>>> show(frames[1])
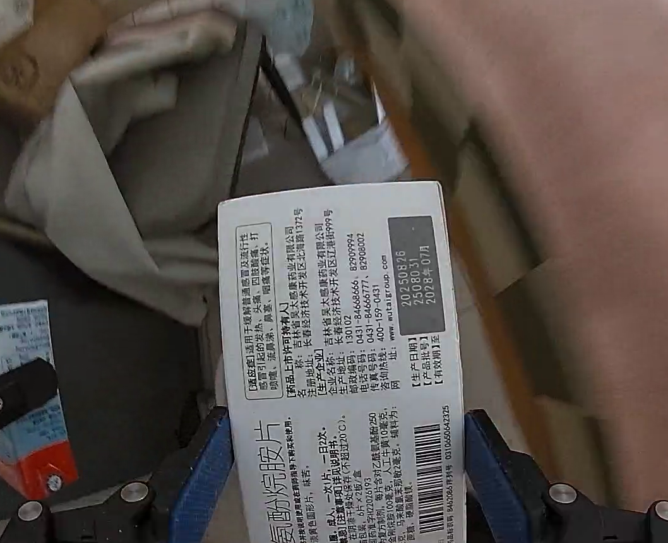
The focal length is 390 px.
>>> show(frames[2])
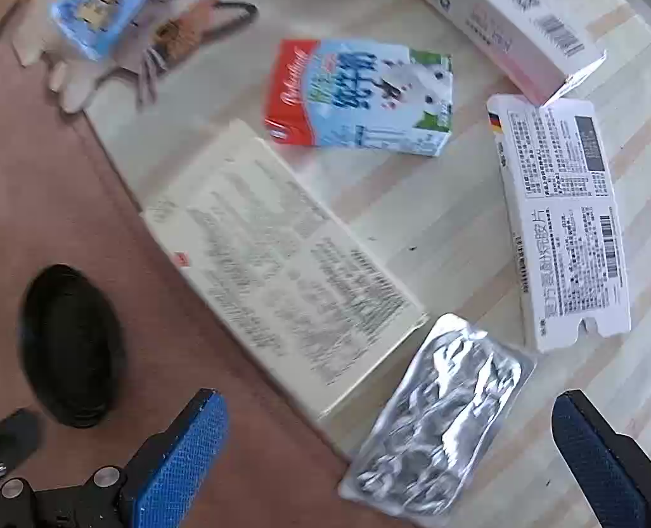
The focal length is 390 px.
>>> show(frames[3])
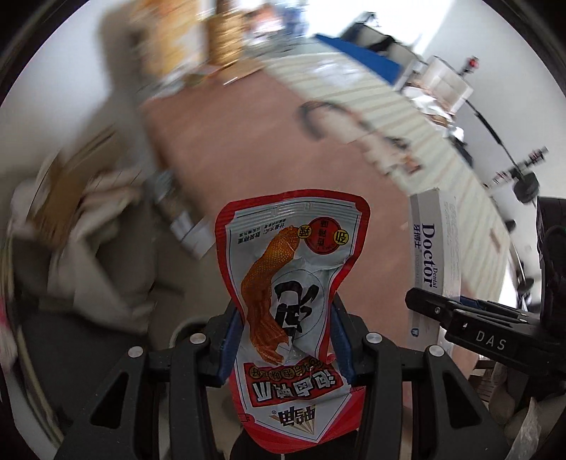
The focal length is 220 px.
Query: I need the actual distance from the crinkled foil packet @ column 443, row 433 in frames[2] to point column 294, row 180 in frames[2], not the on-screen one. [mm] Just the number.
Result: 157
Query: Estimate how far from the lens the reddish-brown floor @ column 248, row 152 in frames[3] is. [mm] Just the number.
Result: 359
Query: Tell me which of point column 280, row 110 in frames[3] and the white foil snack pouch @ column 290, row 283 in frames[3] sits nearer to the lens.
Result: white foil snack pouch @ column 290, row 283 in frames[3]
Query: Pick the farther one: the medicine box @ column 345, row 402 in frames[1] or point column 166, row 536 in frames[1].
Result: medicine box @ column 345, row 402 in frames[1]
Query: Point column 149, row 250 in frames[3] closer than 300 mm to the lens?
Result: No
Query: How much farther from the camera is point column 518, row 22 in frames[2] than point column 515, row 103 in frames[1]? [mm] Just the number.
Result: 63
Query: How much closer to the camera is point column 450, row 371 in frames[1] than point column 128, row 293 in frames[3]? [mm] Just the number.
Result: 414
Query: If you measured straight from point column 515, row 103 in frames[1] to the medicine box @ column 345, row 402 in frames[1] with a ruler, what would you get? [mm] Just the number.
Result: 114
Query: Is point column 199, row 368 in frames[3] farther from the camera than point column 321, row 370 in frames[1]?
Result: No
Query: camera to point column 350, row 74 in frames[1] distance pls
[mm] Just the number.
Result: 893
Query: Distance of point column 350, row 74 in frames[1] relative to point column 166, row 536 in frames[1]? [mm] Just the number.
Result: 1002
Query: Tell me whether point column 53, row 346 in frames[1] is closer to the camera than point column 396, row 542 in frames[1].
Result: No
